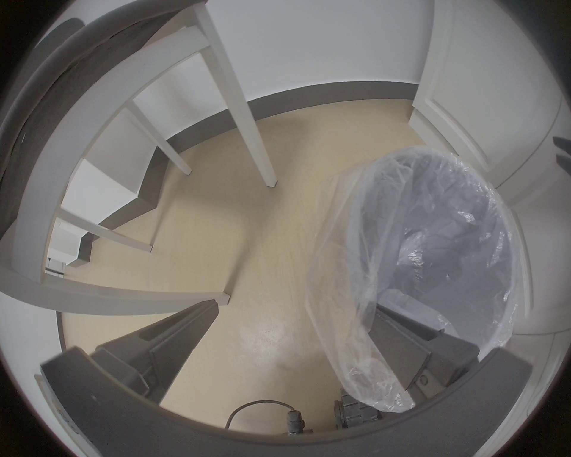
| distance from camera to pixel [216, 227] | 421 mm |
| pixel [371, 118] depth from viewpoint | 470 mm |
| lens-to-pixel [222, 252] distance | 391 mm |
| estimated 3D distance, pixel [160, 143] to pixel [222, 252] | 410 mm |
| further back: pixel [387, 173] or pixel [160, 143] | pixel [160, 143] |
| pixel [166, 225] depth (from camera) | 465 mm |
